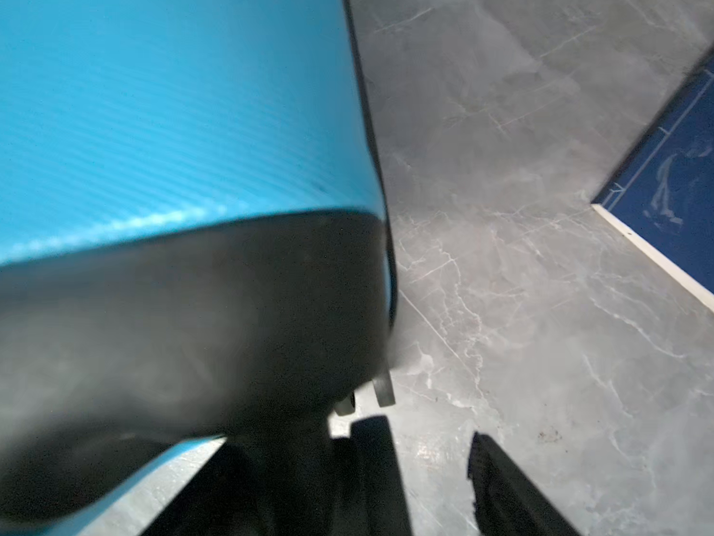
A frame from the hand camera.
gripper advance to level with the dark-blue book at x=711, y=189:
0.172 m
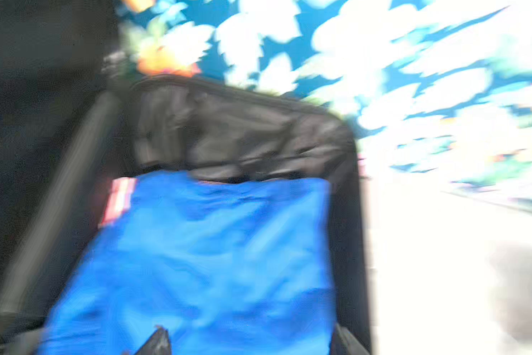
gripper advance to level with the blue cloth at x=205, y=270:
0.161 m
